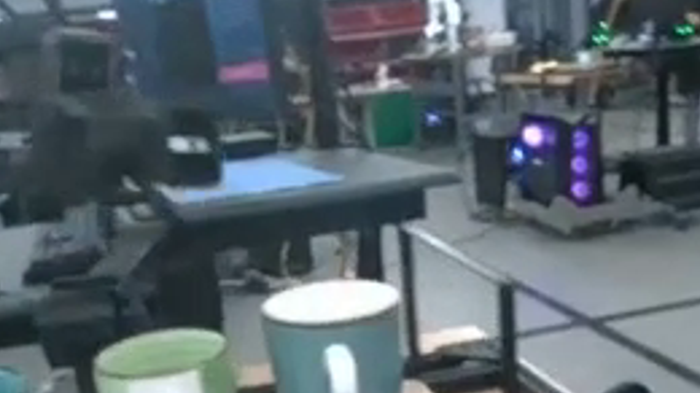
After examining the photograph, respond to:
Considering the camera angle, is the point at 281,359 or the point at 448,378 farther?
the point at 448,378

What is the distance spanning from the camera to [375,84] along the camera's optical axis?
17.626 feet

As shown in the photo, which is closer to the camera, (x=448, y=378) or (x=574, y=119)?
(x=448, y=378)

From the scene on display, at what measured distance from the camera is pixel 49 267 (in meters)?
1.10

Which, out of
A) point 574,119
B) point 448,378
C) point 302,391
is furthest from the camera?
point 574,119

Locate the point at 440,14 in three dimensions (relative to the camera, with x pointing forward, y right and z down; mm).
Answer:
(5370, 527, -1062)

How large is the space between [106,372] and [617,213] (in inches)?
179.11

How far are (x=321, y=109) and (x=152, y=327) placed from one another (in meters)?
0.95

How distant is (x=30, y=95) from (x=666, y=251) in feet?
13.78

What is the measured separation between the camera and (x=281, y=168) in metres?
1.37

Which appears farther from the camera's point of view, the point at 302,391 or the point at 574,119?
the point at 574,119

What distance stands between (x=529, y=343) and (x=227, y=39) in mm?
2521

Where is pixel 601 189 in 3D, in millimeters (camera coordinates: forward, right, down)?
(4867, 1368, -25)

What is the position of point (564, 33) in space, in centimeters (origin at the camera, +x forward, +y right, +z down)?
(536.7, 126.0, -94.8)

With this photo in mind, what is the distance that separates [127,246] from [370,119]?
4.55 m

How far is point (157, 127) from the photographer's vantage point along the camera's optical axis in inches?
22.90

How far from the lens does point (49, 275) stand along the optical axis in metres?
1.10

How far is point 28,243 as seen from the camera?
133.8 cm

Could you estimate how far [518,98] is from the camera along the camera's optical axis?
5.41m

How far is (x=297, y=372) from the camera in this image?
0.56 metres

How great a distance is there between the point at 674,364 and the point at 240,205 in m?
2.33

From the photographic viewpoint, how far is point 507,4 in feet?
17.66

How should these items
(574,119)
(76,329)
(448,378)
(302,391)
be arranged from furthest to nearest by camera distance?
(574,119) → (448,378) → (76,329) → (302,391)
